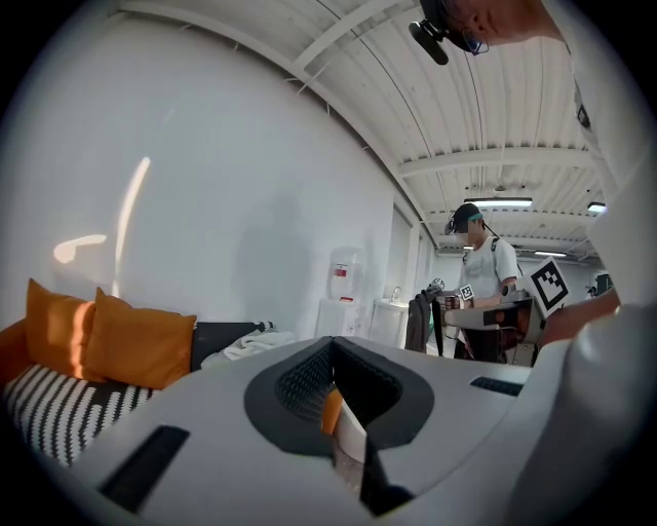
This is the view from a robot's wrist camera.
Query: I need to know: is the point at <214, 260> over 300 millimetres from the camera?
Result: yes
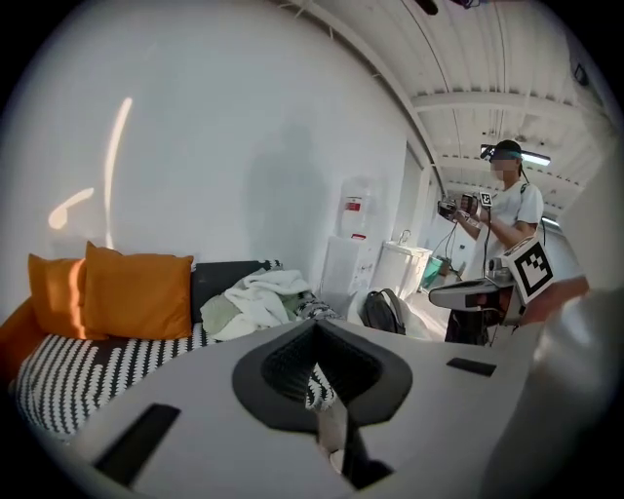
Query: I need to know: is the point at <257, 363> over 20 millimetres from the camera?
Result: yes
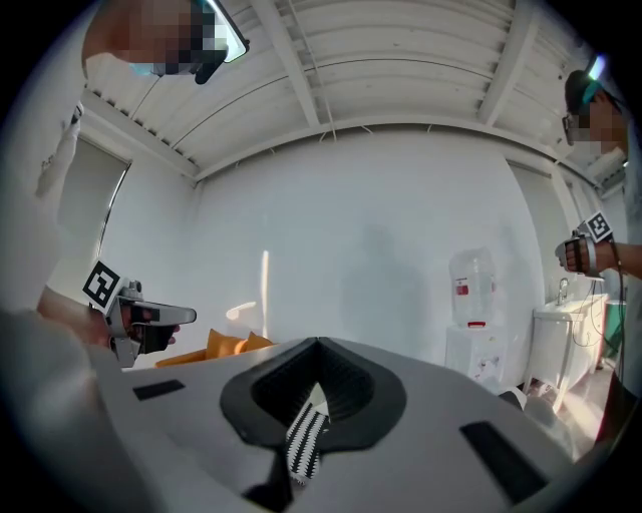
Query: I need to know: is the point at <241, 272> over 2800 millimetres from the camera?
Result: no
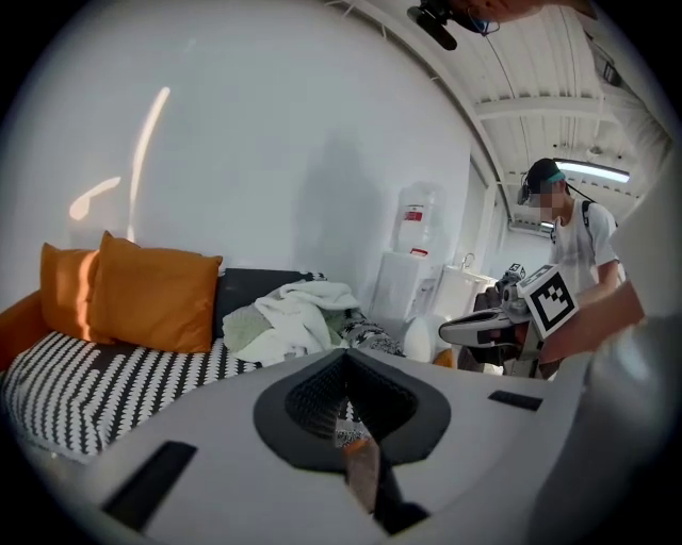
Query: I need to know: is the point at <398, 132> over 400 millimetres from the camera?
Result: yes
